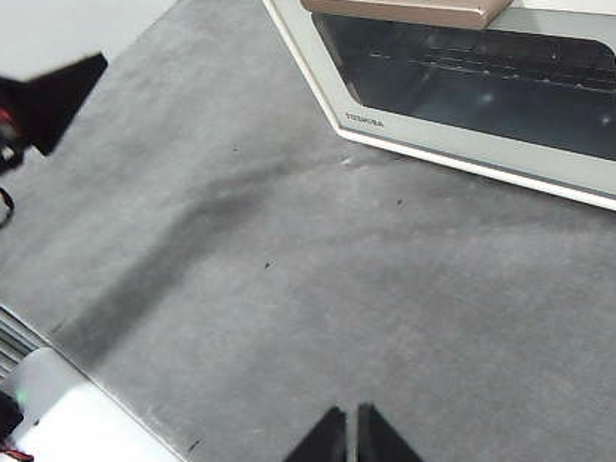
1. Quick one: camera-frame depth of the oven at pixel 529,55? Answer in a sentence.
The camera's distance to the oven at pixel 529,55 comes out to 37.7 centimetres.
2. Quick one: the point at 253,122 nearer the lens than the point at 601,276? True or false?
False
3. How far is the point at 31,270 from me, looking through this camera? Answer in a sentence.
The depth of the point at 31,270 is 70.2 centimetres.
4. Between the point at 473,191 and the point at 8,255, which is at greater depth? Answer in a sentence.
Out of the point at 473,191 and the point at 8,255, the one further from the camera is the point at 8,255.
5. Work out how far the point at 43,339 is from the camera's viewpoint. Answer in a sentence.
The estimated depth of the point at 43,339 from the camera is 62.4 centimetres.
